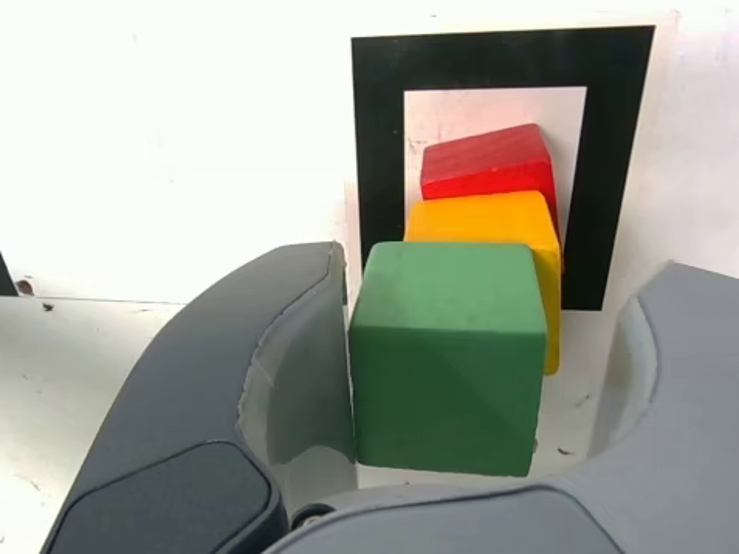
(1) Locate a yellow cube with one point. Don't guess: give "n/a" if it isn't shown.
Solution: column 496, row 228
(2) Where in the image can you see a red cube? Don't guess: give "n/a" if it isn't shown.
Solution: column 488, row 164
(3) Distance between point column 178, row 186 and point column 211, row 188 please
Solution: approx. 1.4 centimetres
